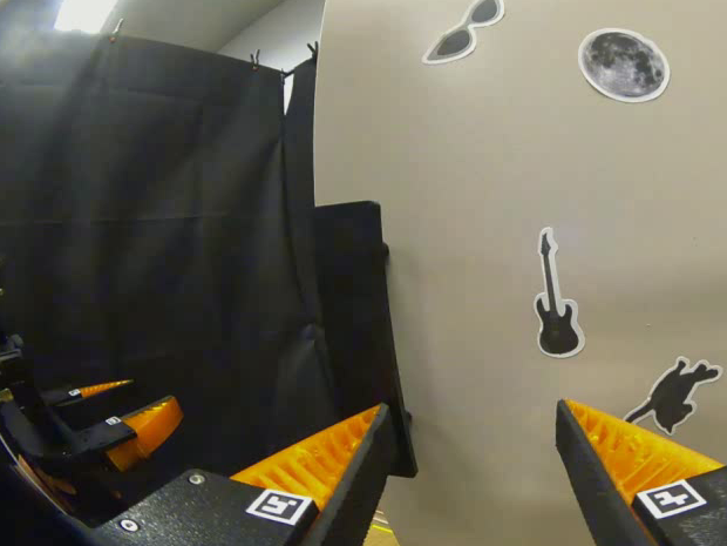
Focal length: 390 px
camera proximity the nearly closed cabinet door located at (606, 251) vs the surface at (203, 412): the nearly closed cabinet door located at (606, 251)
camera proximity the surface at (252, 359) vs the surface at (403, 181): the surface at (403, 181)
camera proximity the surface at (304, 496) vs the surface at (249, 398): the surface at (304, 496)
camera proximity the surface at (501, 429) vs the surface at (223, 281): the surface at (501, 429)
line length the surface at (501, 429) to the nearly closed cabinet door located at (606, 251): 6 inches
